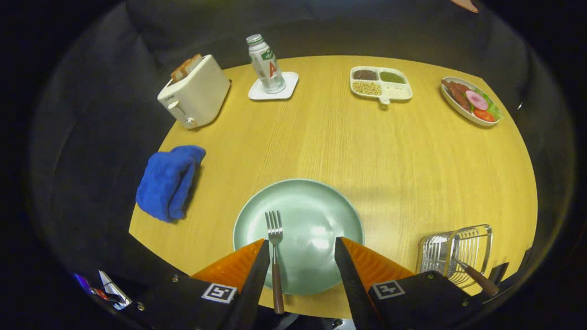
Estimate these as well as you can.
The z-distance from the camera to the coaster located at (260,94) is 18.8in.
The distance of the coaster located at (260,94) from the wooden table located at (388,156) is about 15.1in.
The camera sees the surface at (413,249) at a depth of 8.4in.
Going straight from the surface at (310,211) to the surface at (413,249) covers 7.5in.
In camera coordinates, the wooden table located at (388,156) has a depth of 12.1in.
Going straight from the surface at (222,50) to the surface at (391,41) covers 25.6in.
Between the surface at (310,211) and the surface at (222,50), the one more in the foreground is the surface at (310,211).
The surface at (372,41) is at a depth of 17.6in.
